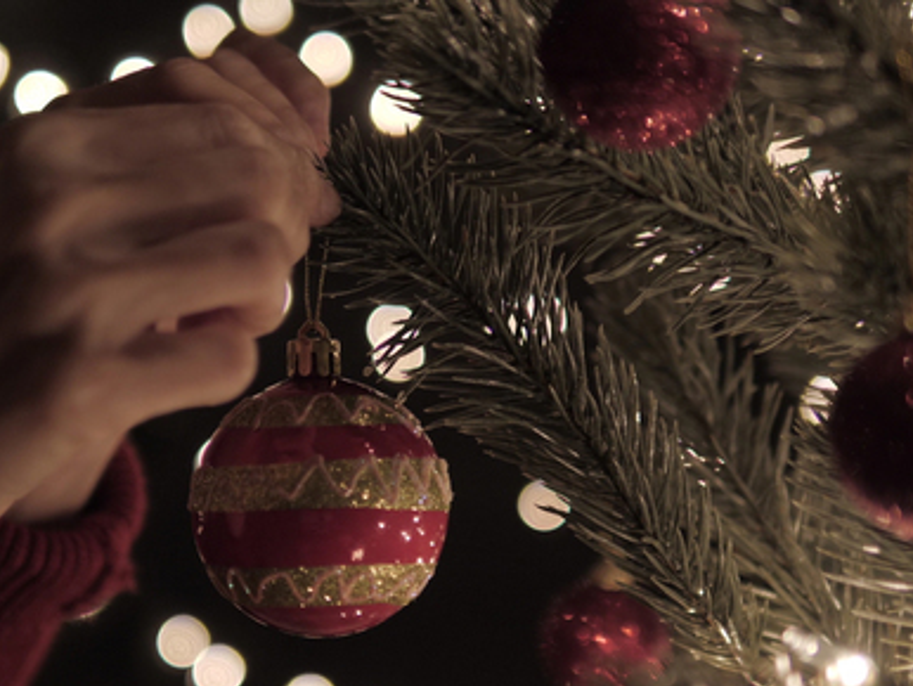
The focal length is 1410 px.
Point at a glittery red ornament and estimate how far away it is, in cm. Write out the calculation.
Location: (320, 507)
Edges: (301, 339), (344, 635)
Apparent size = √((344 - 301)² + (635 - 339)²) = 299 px
Actual size ≈ 7.2 cm
Depth = focal length · actual size / apparent size = 1410 · 7.2 / 299 = 34.0 cm
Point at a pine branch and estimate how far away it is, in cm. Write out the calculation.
Location: (538, 382)
Edges: (344, 136), (755, 661)
Apparent size = √((755 - 344)² + (661 - 136)²) = 667 px
Actual size ≈ 14.6 cm
Depth = focal length · actual size / apparent size = 1410 · 14.6 / 667 = 30.9 cm
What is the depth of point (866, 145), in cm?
21.5
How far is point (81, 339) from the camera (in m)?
0.268
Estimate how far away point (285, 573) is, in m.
0.337
